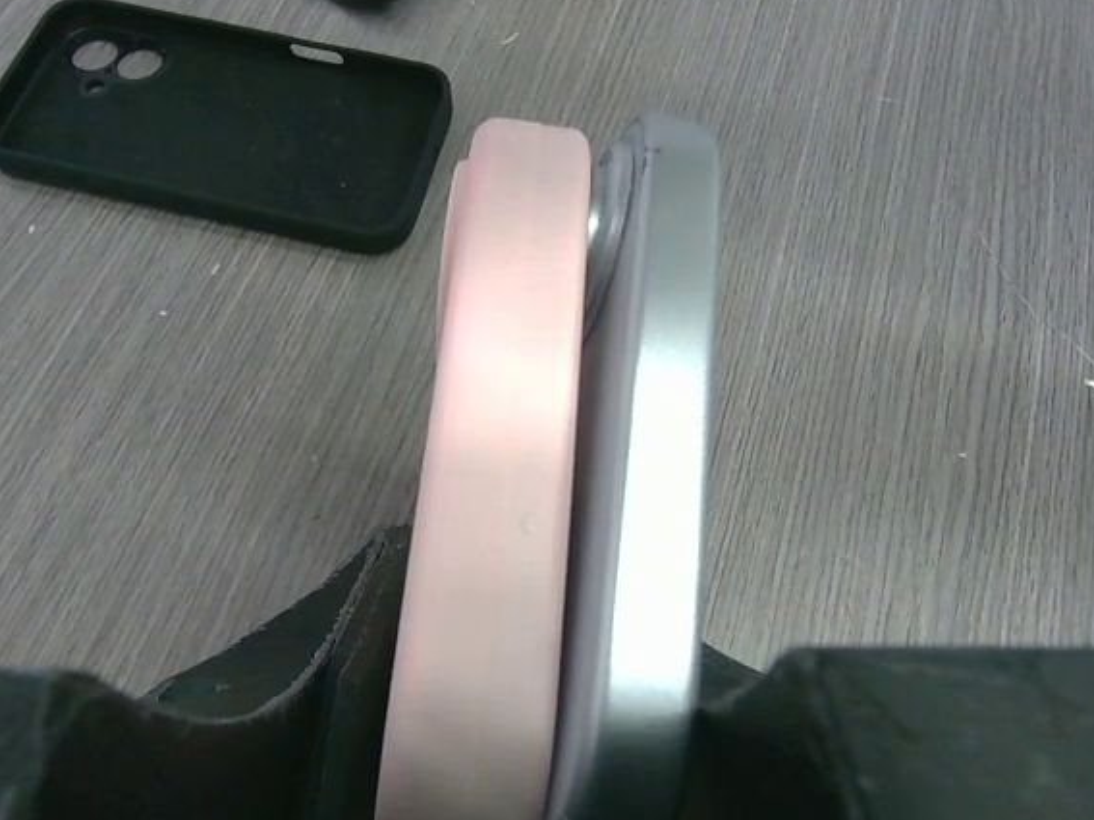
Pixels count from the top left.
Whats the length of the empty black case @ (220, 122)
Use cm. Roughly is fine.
~15 centimeters
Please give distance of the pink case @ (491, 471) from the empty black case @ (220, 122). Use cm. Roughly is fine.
~24 centimeters
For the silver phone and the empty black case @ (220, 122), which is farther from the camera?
the empty black case
